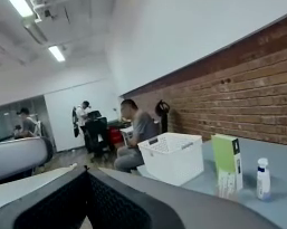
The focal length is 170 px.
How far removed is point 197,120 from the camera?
1.901 m

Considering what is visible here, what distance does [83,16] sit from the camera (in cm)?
296.3

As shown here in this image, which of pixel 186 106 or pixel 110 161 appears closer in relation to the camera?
pixel 186 106

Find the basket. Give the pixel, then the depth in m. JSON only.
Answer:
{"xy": [172, 156], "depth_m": 0.904}

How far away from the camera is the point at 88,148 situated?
4.335 metres

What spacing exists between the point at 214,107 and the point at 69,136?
15.296ft

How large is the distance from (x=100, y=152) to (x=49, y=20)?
10.767ft

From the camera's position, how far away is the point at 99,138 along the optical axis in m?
3.849

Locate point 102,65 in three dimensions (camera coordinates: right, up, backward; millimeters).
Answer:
(-1281, 1576, -5148)

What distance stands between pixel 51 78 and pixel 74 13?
264.5cm

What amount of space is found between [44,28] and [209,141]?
9.304 ft

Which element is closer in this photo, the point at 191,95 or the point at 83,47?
the point at 191,95

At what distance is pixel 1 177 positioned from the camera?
0.102 metres

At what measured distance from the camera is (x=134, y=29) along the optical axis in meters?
2.346

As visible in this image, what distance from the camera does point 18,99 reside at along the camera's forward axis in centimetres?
437.2

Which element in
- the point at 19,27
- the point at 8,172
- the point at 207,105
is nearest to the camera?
the point at 8,172

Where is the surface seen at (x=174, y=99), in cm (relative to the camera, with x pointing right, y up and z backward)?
(40.6, 19.5, -225.0)

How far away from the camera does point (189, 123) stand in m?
2.089
